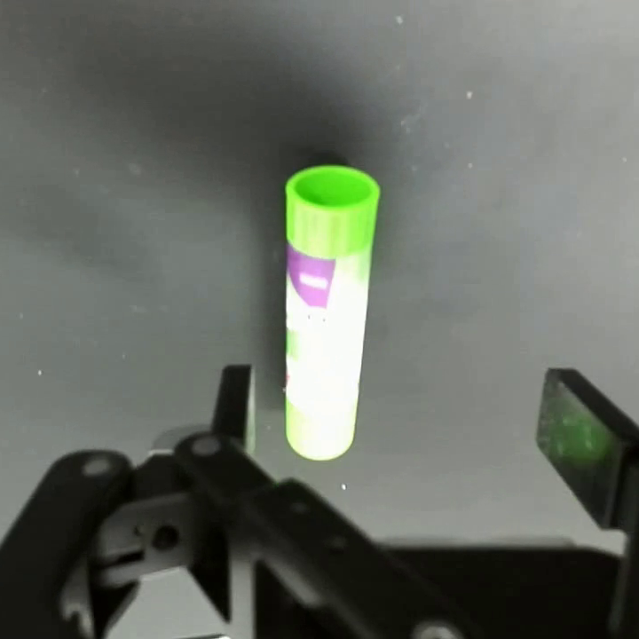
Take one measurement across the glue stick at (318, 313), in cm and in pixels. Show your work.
True size ≈ 2.4 cm
Edge pixels: (286, 313), (366, 313)
Size in the image = 366 − 286 = 80 px
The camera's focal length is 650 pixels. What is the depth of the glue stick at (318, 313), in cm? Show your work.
Depth = focal length × true size ÷ size in the image = 650 × 2.4 ÷ 80 = 19.5 cm
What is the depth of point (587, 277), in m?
0.230
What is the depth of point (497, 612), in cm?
8.4
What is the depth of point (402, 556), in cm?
9.6
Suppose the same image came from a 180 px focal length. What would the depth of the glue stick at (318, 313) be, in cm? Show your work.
Depth = focal length × true size ÷ size in the image = 180 × 2.4 ÷ 80 = 5.4 cm
